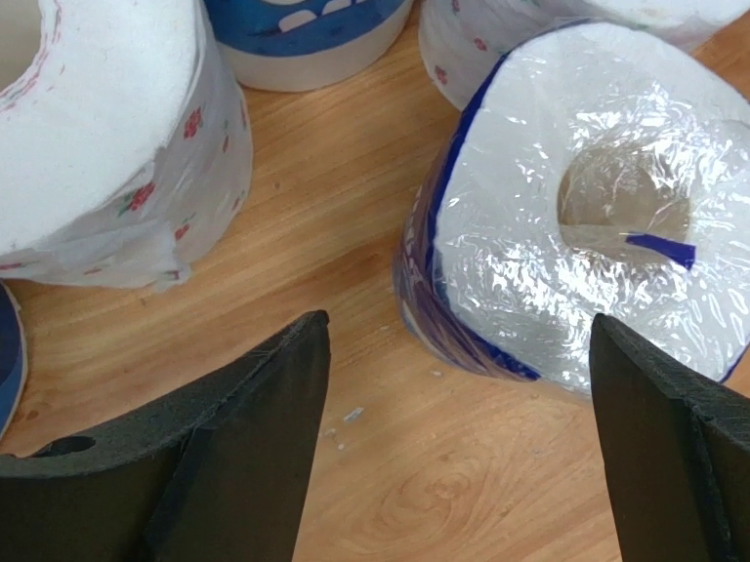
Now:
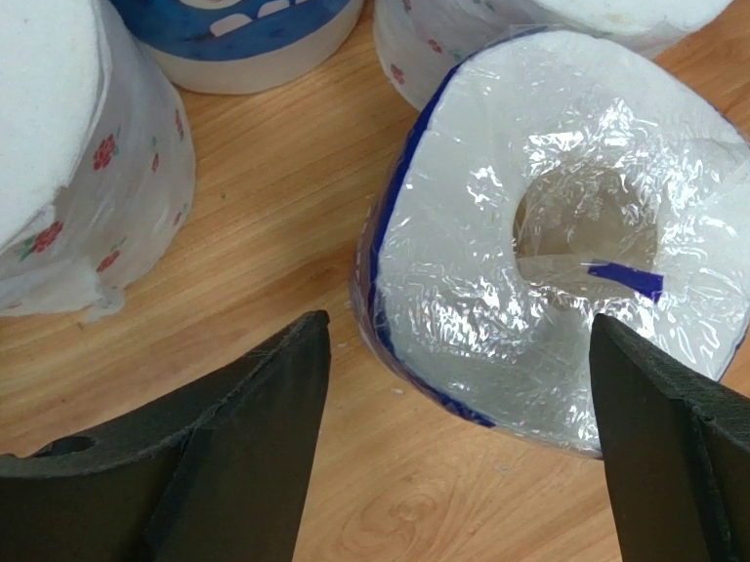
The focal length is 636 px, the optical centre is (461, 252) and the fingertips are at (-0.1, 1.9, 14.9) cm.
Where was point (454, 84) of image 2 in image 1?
[505, 68]
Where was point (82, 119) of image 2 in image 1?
[180, 89]
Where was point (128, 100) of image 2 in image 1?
[212, 81]
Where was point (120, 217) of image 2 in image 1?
[196, 189]
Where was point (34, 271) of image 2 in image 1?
[128, 228]
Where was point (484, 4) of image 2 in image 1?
[531, 1]
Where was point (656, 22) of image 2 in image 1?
[688, 17]
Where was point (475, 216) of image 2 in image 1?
[523, 186]
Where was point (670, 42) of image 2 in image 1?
[701, 38]
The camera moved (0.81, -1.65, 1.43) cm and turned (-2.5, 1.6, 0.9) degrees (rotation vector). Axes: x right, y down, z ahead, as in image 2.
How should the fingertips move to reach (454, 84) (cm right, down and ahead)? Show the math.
Match in image 1: (505, 68)
Lens distortion: small
Corrected for the turn = (505, 68) rotated by (2.5, -1.6, -0.9) degrees = (485, 37)
Shift in y = 37 - 84 = -47 px
Pixels from centre = 37 - 252 = -215 px
Depth = (focal length * move down - pixels from centre * move ahead) / shift = (636 * (-1.65) - (-215) * 1.43) / (-47) = (-1049.4 - (-307.45)) / (-47) = -741.95 / (-47) = 15.8 cm
Right of the camera = (x - centre x) * depth / focal length = (454 - 461) * 15.8 / 636 = -0.2 cm
Down from the camera = (y - centre y) * depth / focal length = (84 - 252) * 15.8 / 636 = -4.2 cm
Offset = (right, down, depth) - fingertips = (-0.2, -4.2, 15.8) - (-0.1, 1.9, 14.9) = (-0.1, -6.1, 0.9) cm
Would the fingertips close on that exact spot? no
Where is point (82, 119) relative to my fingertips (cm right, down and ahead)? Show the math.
Match in image 1: (180, 89)
Lens distortion: small
Corrected for the turn = (180, 89) rotated by (2.5, -1.6, -0.9) degrees = (152, 61)
Shift in x = 152 - 82 = 70 px
Pixels from centre = 152 - 461 = -309 px
Depth = (focal length * move right - pixels from centre * move ahead) / shift = (636 * 0.81 - (-309) * 1.43) / 70 = (515.16 - (-441.87)) / 70 = 957.03 / 70 = 13.7 cm
Right of the camera = (x - centre x) * depth / focal length = (82 - 461) * 13.7 / 636 = -8.2 cm
Down from the camera = (y - centre y) * depth / focal length = (119 - 252) * 13.7 / 636 = -2.9 cm
Offset = (right, down, depth) - fingertips = (-8.2, -2.9, 13.7) - (-0.1, 1.9, 14.9) = (-8.1, -4.8, -1.2) cm
Would the fingertips close on that exact spot? no
